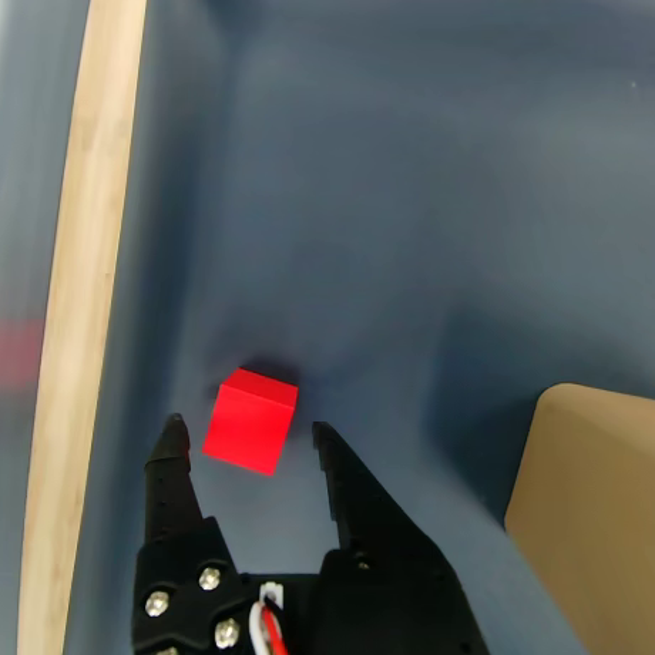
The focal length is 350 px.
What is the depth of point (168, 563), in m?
0.080
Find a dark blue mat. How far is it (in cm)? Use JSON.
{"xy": [484, 185], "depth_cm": 13.7}
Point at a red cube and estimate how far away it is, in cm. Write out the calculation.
Position in the image: (251, 422)
Endpoints: (214, 409), (287, 432)
Apparent span = √((287 - 214)² + (432 - 409)²) = 77 px
Physical span ≈ 2.9 cm
Distance from the camera = focal length × physical span / apparent span = 350 × 2.9 / 77 = 13.2 cm
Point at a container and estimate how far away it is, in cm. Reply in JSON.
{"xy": [641, 527], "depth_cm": 9.2}
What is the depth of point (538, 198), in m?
0.136
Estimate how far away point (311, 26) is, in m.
0.133
